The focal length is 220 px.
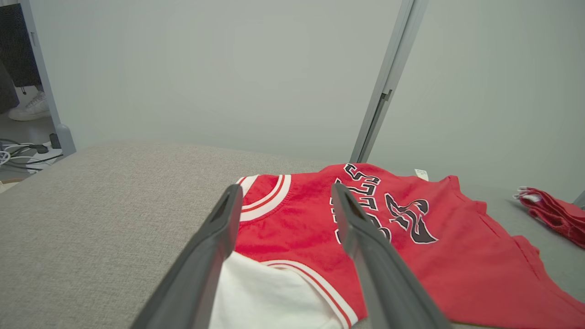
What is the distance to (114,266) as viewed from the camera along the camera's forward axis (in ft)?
0.64

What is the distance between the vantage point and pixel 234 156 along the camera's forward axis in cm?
42.5

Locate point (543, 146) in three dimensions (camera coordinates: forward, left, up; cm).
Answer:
(78.3, -92.6, 10.5)

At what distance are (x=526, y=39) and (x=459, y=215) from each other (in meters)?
0.70

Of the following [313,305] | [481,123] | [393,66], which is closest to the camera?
[313,305]

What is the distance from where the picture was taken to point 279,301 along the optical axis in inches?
6.92

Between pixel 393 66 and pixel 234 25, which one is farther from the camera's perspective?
pixel 393 66

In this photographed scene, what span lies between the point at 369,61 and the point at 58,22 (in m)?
0.86

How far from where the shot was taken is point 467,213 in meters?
0.34

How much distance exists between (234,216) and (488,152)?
1028 millimetres

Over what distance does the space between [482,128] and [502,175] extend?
0.24m

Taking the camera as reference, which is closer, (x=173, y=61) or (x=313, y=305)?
(x=313, y=305)

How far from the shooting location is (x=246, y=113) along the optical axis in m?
0.71

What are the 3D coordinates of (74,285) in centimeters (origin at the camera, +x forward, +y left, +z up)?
(17.5, 18.1, -9.2)

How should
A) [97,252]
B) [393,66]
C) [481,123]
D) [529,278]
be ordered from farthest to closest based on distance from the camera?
[481,123]
[393,66]
[529,278]
[97,252]

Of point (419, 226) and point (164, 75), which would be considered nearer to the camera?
point (419, 226)

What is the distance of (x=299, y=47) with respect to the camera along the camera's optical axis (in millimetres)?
621

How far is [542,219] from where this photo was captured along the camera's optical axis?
0.39 meters

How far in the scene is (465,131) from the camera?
29.87 inches

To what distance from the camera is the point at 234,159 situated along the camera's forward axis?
413 mm

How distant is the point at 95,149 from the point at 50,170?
0.09m

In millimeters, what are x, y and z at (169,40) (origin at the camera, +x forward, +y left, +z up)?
(593, 335, 365)

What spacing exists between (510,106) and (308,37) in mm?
706
